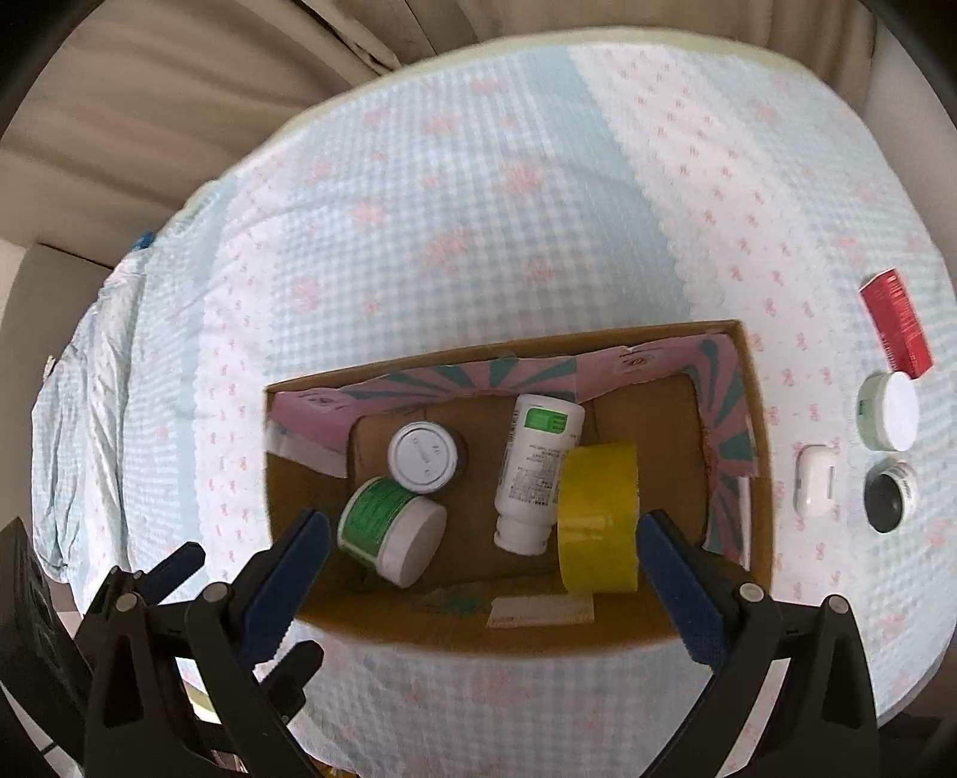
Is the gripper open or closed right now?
The gripper is open, with its fingers spread wide apart.
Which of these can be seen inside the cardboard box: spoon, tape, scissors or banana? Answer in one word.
Tape
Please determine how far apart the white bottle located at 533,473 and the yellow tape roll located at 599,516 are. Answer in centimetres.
Approx. 5.9 centimetres.
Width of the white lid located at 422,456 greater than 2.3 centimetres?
Yes.
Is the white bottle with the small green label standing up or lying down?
Lying on its side
